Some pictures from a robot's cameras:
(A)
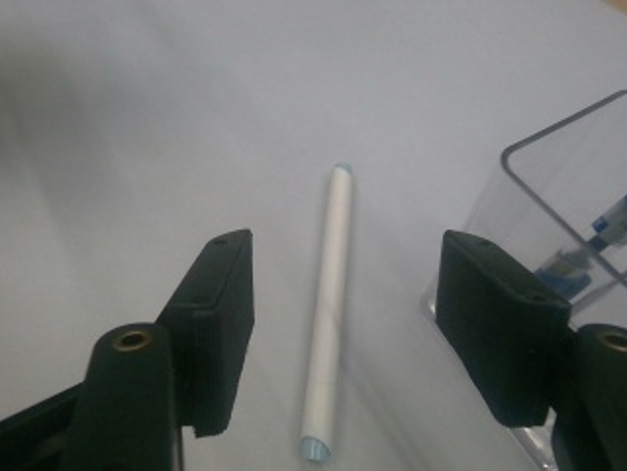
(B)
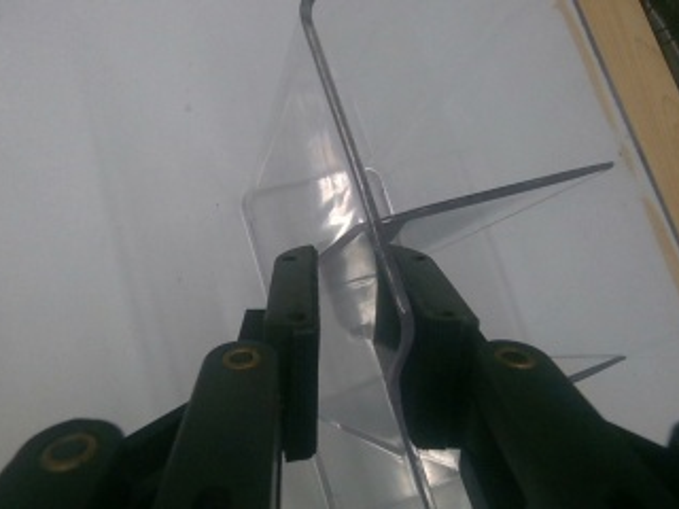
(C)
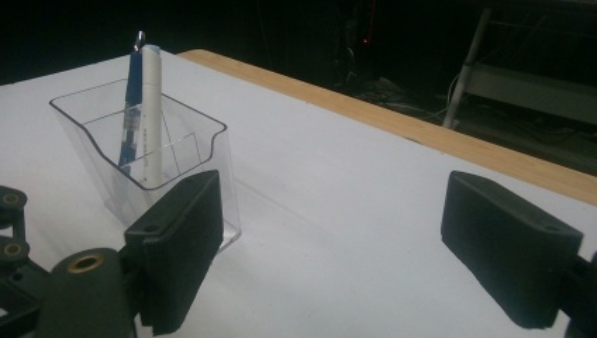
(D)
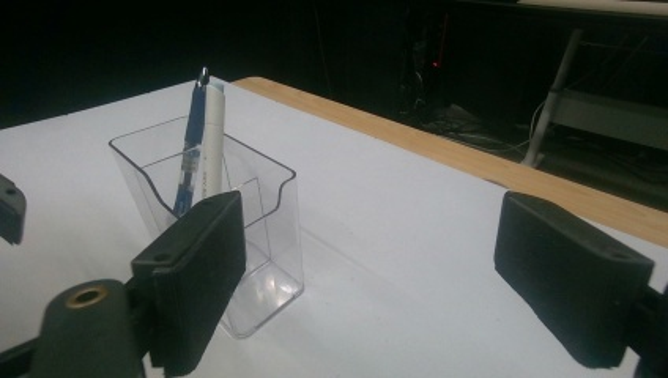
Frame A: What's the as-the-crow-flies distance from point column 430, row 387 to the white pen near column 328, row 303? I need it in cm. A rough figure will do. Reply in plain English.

The segment joining point column 430, row 387 and the white pen near column 328, row 303 has a length of 6 centimetres.

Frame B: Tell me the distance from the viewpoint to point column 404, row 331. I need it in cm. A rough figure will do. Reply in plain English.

The scene depth at point column 404, row 331 is 8 centimetres.

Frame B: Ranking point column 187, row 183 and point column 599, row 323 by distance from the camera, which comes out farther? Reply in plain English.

Out of point column 187, row 183 and point column 599, row 323, the one further from the camera is point column 599, row 323.

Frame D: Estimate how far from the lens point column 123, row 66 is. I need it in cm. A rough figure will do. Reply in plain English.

Point column 123, row 66 appears at a camera distance of 91 centimetres.

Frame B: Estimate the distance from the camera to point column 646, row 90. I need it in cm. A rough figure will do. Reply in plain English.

Measured from the camera, point column 646, row 90 is 30 centimetres away.

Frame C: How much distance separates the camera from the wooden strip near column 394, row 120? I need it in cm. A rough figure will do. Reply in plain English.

The image puts the wooden strip near column 394, row 120 at a depth of 45 centimetres.

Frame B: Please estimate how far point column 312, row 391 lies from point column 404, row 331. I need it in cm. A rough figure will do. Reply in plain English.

The segment joining point column 312, row 391 and point column 404, row 331 has a length of 2 centimetres.

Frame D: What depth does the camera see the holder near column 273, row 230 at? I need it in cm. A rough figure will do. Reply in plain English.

From where the picture was taken, the holder near column 273, row 230 is about 20 centimetres away.

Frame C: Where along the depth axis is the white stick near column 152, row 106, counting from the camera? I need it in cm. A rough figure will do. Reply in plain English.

The image puts the white stick near column 152, row 106 at a depth of 22 centimetres.

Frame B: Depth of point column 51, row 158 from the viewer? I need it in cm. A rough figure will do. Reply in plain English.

Point column 51, row 158 is at a depth of 15 centimetres.

